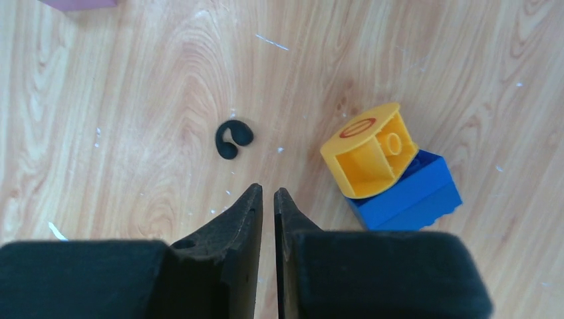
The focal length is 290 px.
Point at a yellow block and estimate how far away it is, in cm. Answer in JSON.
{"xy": [369, 152], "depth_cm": 15.9}
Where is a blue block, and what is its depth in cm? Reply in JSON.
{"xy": [422, 199], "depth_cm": 18.6}
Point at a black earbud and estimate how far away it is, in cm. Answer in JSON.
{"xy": [241, 133], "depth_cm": 19.0}
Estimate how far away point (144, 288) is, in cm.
3.1
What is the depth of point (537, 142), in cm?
22.2
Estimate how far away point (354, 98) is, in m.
0.199
